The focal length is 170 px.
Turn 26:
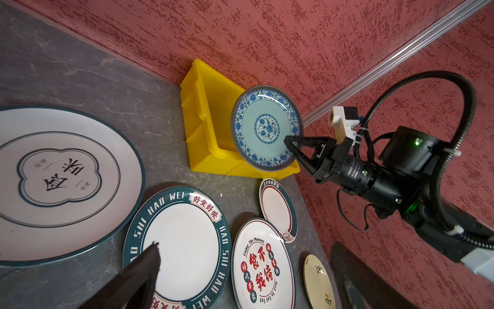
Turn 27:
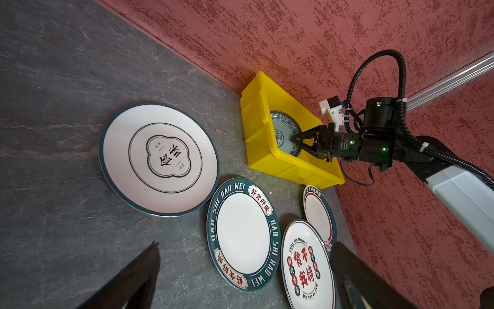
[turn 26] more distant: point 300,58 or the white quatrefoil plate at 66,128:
point 300,58
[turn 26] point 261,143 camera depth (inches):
13.0
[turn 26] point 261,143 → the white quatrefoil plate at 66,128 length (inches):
11.6
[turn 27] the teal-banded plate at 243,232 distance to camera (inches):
12.9
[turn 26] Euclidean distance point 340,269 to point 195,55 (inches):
19.3
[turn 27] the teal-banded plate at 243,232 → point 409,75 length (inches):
28.5
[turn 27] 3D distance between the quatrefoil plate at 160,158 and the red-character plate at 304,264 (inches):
15.1
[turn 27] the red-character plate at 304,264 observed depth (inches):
15.9
